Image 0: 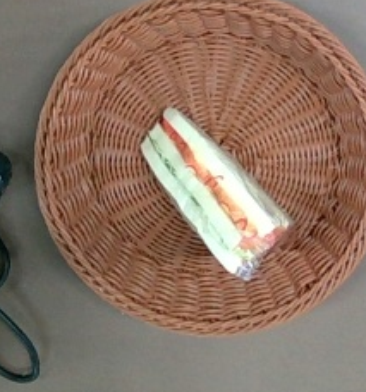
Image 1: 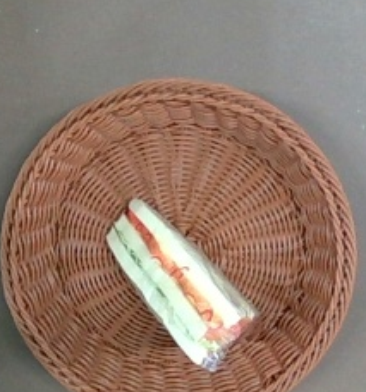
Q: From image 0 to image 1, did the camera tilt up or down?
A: up
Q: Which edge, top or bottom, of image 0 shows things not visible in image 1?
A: bottom
